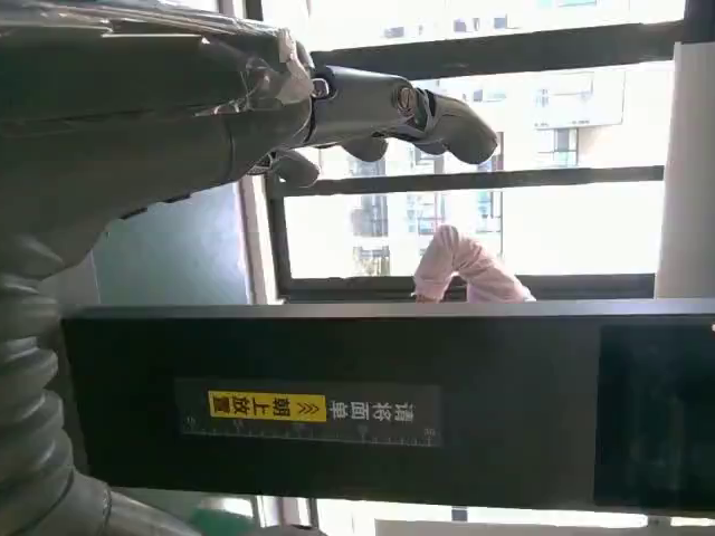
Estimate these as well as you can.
Estimate depth: point 610,329. A rough figure will do. -> 27 centimetres
From where this photo was taken, how far away is point 230,361? A rough figure will do. -> 34 centimetres
how far away is point 306,347 from the camera in this shot
A rough figure will do. -> 32 centimetres
What's the depth of point 251,455 in this frame? A rough figure will do. -> 35 centimetres
Estimate the real-world distance between point 251,455 and point 191,460. A rough figure will do. -> 5 centimetres
